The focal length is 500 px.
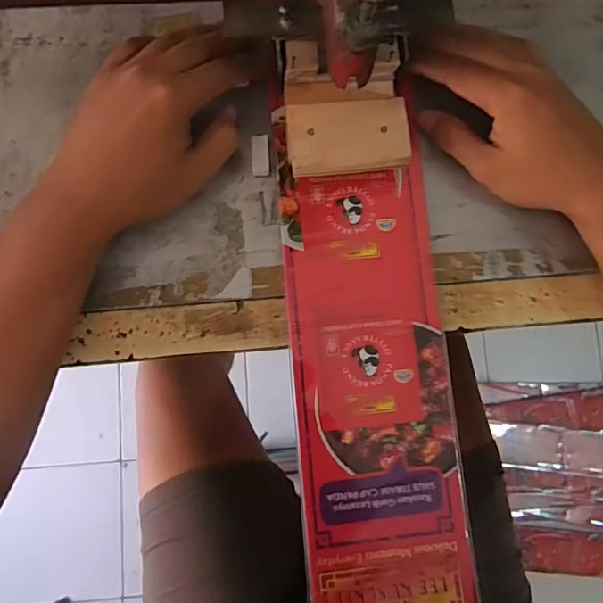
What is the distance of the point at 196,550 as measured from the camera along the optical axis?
57.2cm

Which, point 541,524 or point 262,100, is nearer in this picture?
point 262,100

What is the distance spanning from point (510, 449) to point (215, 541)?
890mm

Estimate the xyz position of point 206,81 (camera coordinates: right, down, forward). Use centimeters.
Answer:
(-6.1, -14.2, 32.5)

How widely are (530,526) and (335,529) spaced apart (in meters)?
1.126

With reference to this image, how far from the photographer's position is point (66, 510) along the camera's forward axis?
47.31 inches

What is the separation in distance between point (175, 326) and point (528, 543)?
48.63 inches

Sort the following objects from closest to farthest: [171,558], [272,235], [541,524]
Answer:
[272,235] → [171,558] → [541,524]

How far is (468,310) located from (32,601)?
4.117 feet

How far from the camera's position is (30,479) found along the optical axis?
115.2cm

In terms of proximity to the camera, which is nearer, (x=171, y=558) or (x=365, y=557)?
(x=365, y=557)

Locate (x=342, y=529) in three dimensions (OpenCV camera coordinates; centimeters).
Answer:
(2.7, 15.0, 33.0)

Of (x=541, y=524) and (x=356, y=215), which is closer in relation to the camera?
(x=356, y=215)

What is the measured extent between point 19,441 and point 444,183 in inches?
13.43

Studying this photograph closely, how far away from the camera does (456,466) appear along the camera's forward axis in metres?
0.339

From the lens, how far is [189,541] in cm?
57.3

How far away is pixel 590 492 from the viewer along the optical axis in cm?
122.2

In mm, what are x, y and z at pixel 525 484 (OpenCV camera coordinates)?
(548, 448, 1228)

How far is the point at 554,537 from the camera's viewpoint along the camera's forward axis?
1.227 metres

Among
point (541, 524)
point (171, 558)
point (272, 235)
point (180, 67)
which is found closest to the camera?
point (180, 67)

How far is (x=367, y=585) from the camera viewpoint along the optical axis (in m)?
0.325

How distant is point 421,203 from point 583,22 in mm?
208

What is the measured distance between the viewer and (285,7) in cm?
33.6
